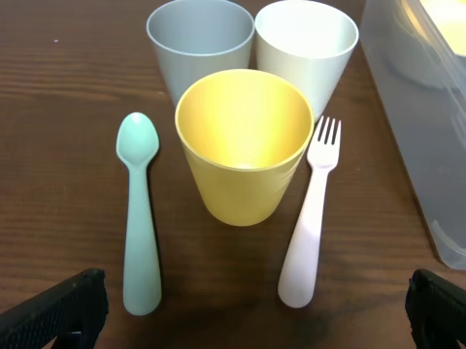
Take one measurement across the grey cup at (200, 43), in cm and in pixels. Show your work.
Actual size ≈ 7.3 cm
Edges: (157, 59), (253, 25)
Size in pixels = √((253 − 157)² + (59 − 25)²) = 102 px
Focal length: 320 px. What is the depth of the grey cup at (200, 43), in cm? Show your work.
Distance = focal length × actual size ÷ size in pixels = 320 × 7.3 ÷ 102 = 22.9 cm
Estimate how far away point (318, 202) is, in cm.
23.2
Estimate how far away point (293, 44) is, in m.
0.264
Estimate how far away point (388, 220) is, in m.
0.233
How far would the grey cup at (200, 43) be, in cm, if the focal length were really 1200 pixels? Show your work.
Distance = focal length × actual size ÷ size in pixels = 1200 × 7.3 ÷ 102 = 85.9 cm
